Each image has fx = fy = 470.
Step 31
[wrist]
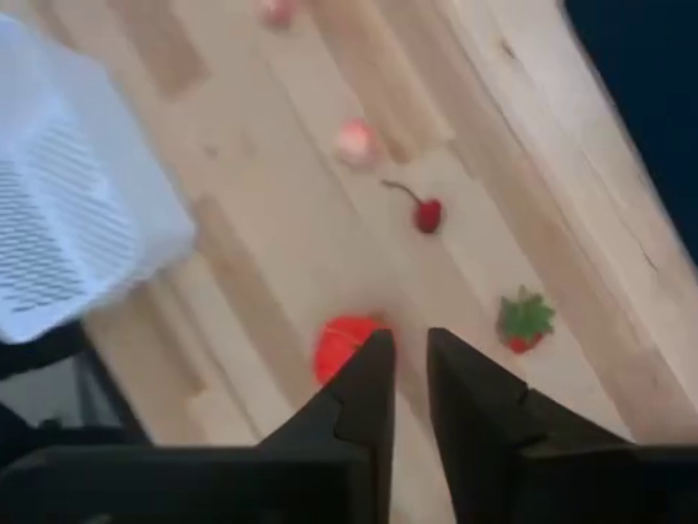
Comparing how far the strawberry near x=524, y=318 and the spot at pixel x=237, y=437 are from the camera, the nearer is the strawberry near x=524, y=318.
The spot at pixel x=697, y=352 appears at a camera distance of 0.302 m.
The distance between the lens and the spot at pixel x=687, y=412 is 0.308 m.
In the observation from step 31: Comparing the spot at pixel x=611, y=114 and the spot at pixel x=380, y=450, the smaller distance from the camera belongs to the spot at pixel x=380, y=450.
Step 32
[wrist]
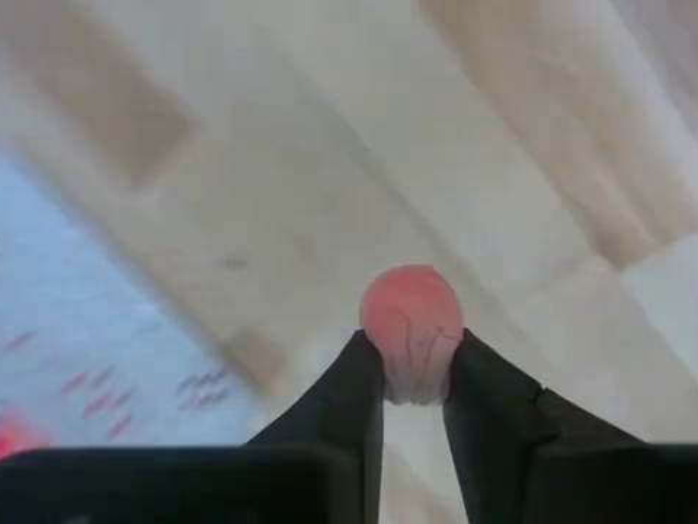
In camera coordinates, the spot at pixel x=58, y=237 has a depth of 0.218 m.
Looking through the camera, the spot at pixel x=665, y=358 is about 0.189 m away.
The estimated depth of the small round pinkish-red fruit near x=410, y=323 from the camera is 0.097 m.
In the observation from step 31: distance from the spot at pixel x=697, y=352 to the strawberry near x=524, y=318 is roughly 0.113 m
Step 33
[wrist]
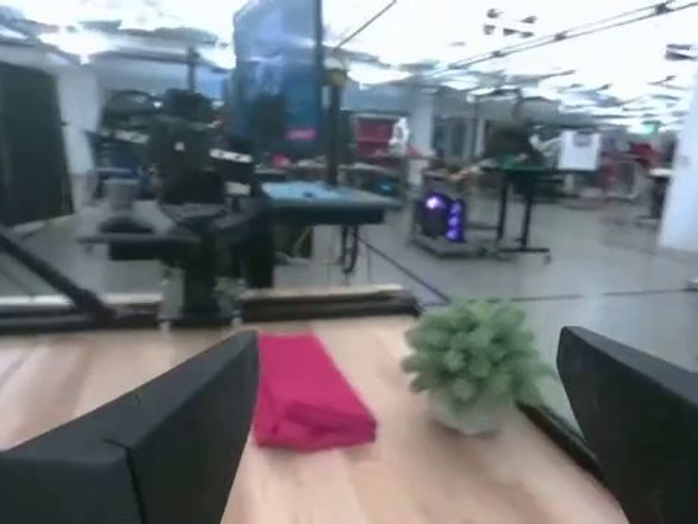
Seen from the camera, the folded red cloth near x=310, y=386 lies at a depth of 0.573 m.
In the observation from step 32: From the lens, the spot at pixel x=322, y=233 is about 0.195 m away.
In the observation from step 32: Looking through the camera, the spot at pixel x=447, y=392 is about 0.100 m away.
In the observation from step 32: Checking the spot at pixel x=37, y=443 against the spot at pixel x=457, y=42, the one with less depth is the spot at pixel x=457, y=42.
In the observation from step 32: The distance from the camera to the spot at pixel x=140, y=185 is 0.203 m.
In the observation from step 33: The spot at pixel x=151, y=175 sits 0.615 m from the camera.
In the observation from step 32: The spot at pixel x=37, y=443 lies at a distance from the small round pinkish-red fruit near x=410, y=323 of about 0.264 m.
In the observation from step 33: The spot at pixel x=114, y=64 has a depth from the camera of 4.271 m.
